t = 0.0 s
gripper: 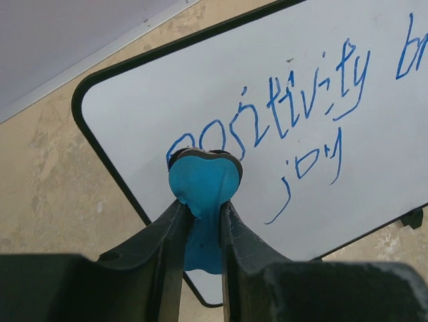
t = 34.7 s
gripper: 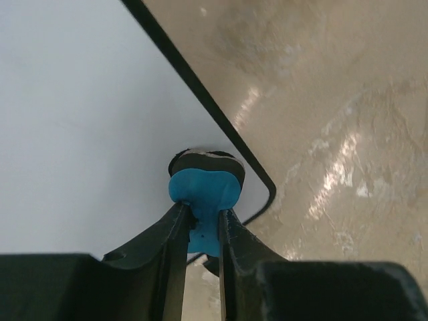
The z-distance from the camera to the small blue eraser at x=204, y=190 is 13 centimeters.
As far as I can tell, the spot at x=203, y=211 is 13 centimeters from the camera.
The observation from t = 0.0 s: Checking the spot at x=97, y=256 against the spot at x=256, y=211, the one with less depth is the spot at x=256, y=211.
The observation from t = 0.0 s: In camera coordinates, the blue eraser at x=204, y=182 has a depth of 13 centimeters.
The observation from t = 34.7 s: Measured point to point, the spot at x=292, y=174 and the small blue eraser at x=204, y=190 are 12 centimeters apart.
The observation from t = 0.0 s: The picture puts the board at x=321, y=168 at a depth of 26 centimeters.
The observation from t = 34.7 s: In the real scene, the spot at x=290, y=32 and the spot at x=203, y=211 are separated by 18 centimeters, point to point.
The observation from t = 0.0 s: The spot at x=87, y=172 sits 39 centimeters from the camera.
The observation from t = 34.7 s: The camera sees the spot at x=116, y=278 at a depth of 4 centimeters.
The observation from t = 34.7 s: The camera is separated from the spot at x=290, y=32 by 22 centimeters.
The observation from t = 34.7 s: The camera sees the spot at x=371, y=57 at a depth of 21 centimeters.
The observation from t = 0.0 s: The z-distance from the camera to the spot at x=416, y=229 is 36 centimeters.
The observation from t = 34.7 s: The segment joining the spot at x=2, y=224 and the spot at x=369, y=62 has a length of 28 centimeters.
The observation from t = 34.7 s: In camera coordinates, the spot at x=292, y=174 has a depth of 22 centimeters.
